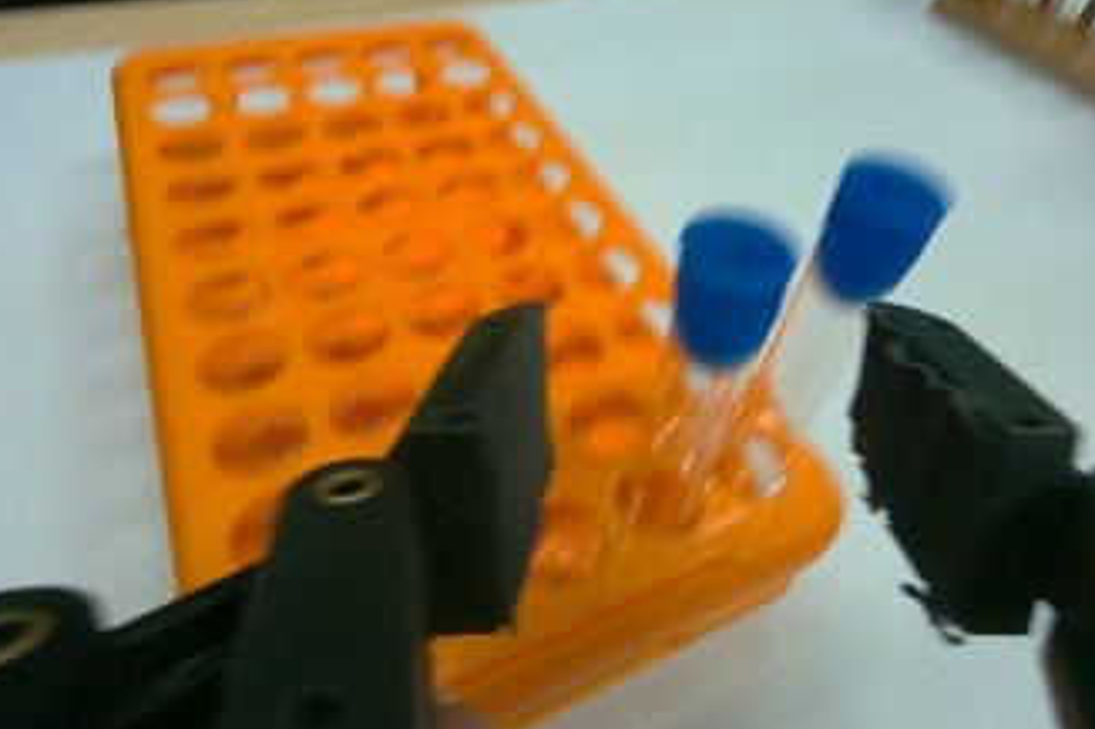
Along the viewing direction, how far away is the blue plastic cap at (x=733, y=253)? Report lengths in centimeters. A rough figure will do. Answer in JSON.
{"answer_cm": 10}
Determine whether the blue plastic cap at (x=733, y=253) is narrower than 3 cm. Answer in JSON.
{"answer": true}
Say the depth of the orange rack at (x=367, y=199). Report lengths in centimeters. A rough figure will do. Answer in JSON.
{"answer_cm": 21}
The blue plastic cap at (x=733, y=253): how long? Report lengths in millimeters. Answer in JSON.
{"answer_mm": 21}
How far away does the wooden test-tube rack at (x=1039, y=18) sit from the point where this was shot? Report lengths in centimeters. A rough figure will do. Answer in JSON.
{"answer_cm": 46}
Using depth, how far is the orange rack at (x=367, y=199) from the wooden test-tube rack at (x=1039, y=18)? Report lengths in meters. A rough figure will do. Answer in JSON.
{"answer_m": 0.45}
